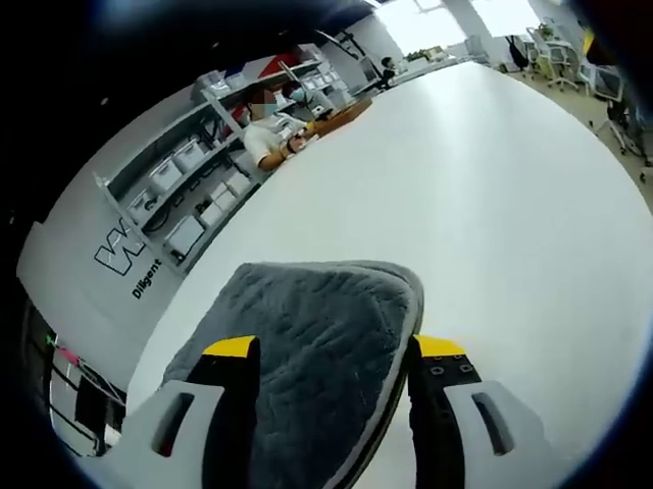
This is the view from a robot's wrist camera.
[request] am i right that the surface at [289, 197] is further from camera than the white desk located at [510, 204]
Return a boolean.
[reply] True
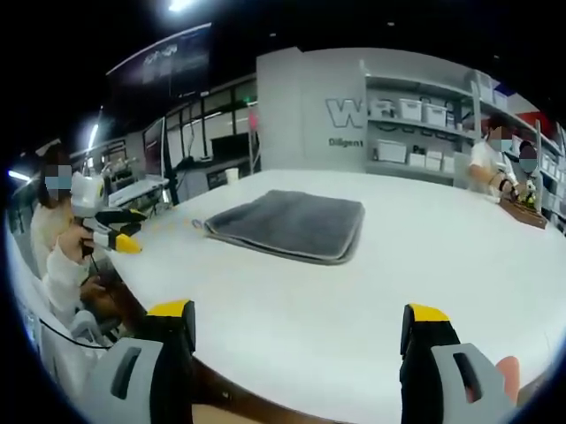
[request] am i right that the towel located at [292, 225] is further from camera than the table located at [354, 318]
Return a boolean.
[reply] True
